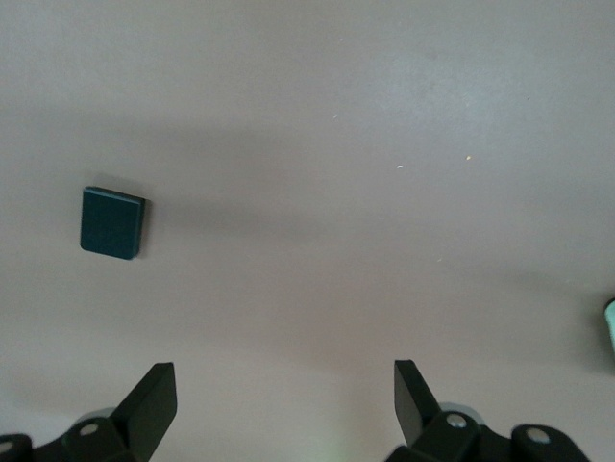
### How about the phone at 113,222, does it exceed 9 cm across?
No.

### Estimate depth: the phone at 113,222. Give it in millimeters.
465

